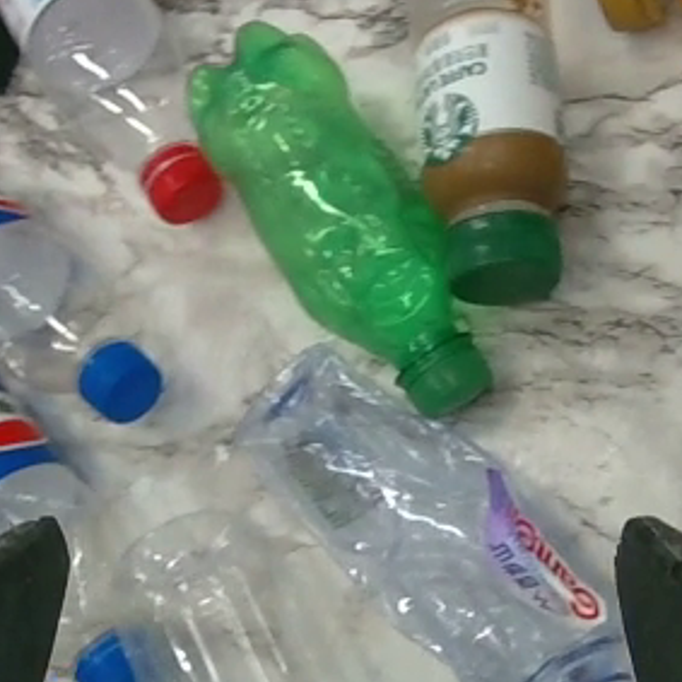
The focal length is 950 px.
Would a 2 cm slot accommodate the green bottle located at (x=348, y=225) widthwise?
no
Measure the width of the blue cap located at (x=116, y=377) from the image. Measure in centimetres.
Around 3.3 cm across.
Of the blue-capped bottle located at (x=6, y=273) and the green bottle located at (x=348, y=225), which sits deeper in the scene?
That's the blue-capped bottle.
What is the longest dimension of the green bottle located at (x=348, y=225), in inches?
I make the green bottle located at (x=348, y=225) about 6.1 in.
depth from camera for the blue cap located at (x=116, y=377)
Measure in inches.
It's 14.6 in away.
